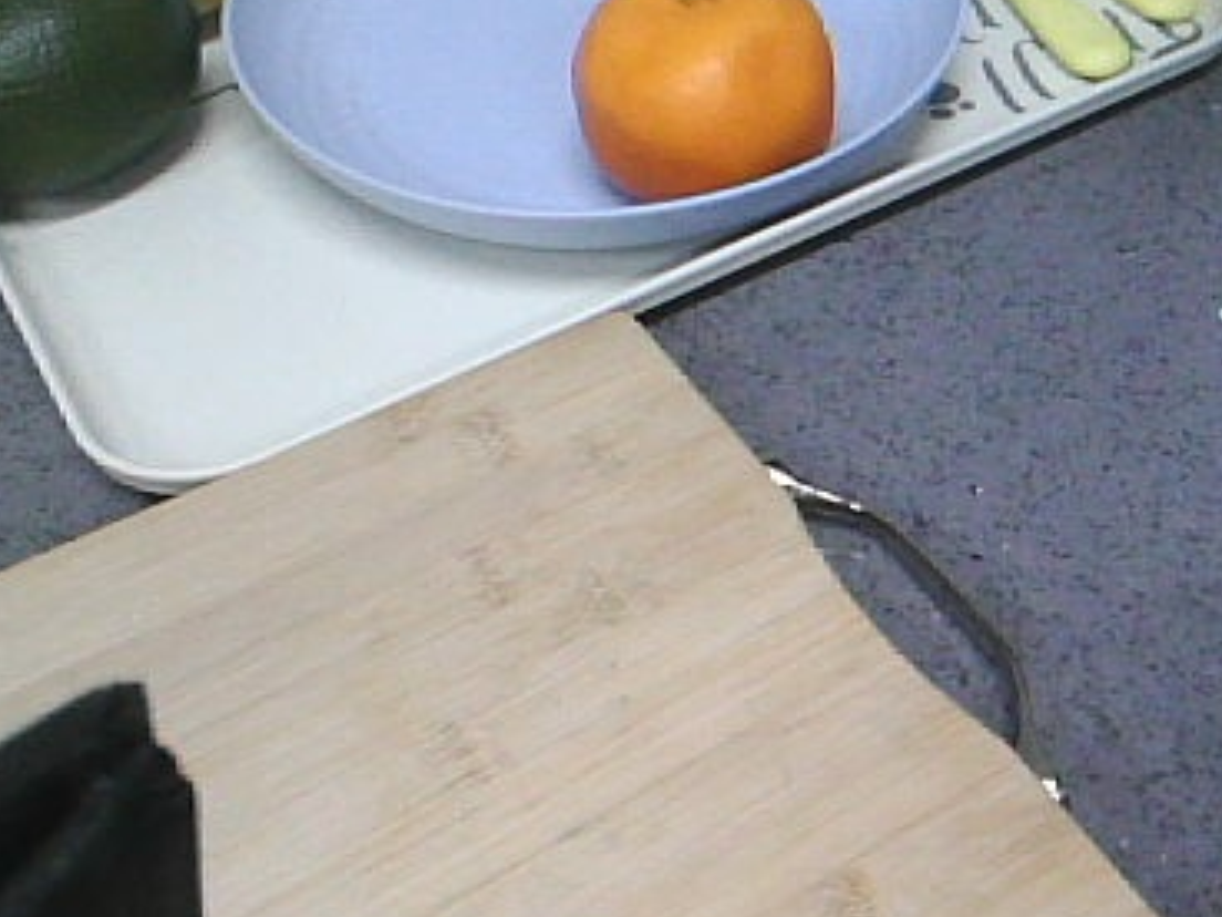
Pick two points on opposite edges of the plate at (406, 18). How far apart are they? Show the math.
True span ≈ 21.8 cm
Edge pixels: (227, 24), (961, 24)
Apparent span = 961 - 227 = 734 px
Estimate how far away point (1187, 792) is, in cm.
34.8
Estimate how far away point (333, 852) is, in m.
0.323
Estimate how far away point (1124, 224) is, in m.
0.471
